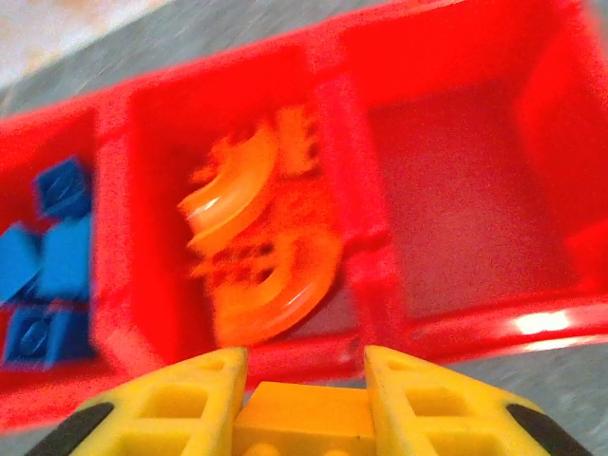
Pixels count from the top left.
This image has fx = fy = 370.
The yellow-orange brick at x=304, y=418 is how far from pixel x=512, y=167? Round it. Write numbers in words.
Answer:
twenty-one centimetres
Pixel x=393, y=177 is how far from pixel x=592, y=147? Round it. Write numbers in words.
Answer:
eleven centimetres
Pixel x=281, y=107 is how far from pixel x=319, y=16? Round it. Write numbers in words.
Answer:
twelve centimetres
